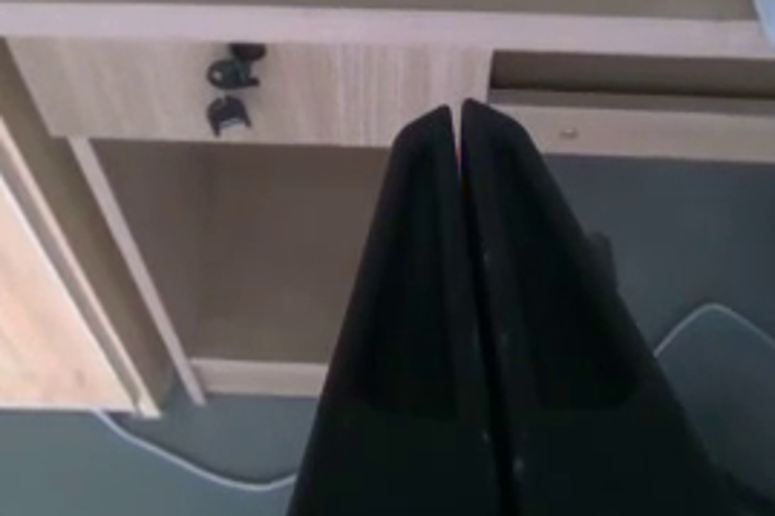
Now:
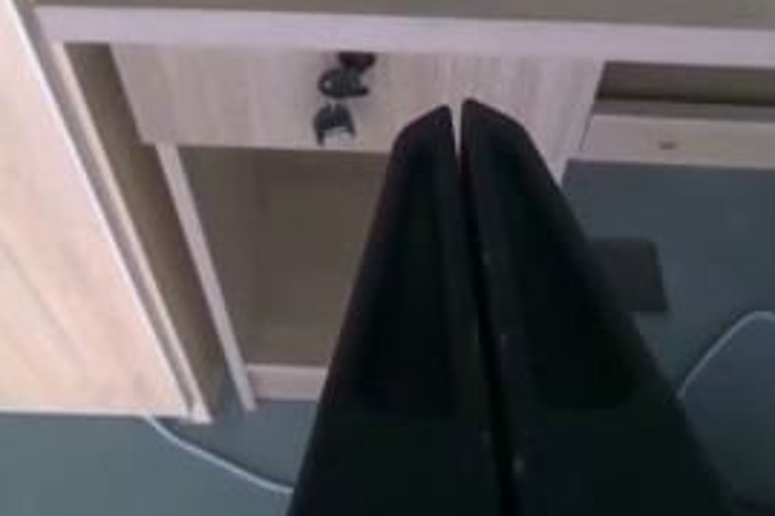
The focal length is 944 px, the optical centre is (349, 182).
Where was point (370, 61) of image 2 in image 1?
[260, 53]
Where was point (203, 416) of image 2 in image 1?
[151, 411]
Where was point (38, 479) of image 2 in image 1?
out of view
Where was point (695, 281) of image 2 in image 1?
[647, 274]
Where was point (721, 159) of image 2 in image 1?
[624, 149]
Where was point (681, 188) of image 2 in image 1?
[635, 182]
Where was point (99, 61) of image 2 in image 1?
out of view
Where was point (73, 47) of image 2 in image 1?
out of view
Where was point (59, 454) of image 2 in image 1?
[8, 449]
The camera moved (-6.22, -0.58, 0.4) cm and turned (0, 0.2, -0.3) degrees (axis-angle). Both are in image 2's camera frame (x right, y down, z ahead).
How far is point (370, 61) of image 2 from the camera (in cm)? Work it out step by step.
In image 1: (260, 53)
Lens distortion: small
Corrected for the turn = (260, 53) rotated by (0, -0.2, 0.3) degrees = (257, 52)
Parallax in x = 257 − 370 = -113 px
Pixels from centre = 257 − 349 = -92 px
Depth = (focal length × move right − pixels from centre × move ahead) ÷ parallax = (944 × (-6.22) − (-92) × 0.4) ÷ (-113) = (-5871.68 − (-36.8)) ÷ (-113) = -5834.88 ÷ (-113) = 51.6 cm
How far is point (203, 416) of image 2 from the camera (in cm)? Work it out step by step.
In image 1: (151, 411)
Lens distortion: small
Corrected for the turn = (151, 411) rotated by (0, -0.2, 0.3) degrees = (146, 410)
Parallax in x = 146 − 203 = -57 px
Pixels from centre = 146 − 349 = -203 px
Depth = (focal length × move right − pixels from centre × move ahead) ÷ parallax = (944 × (-6.22) − (-203) × 0.4) ÷ (-57) = (-5871.68 − (-81.2)) ÷ (-57) = -5790.48 ÷ (-57) = 101.6 cm
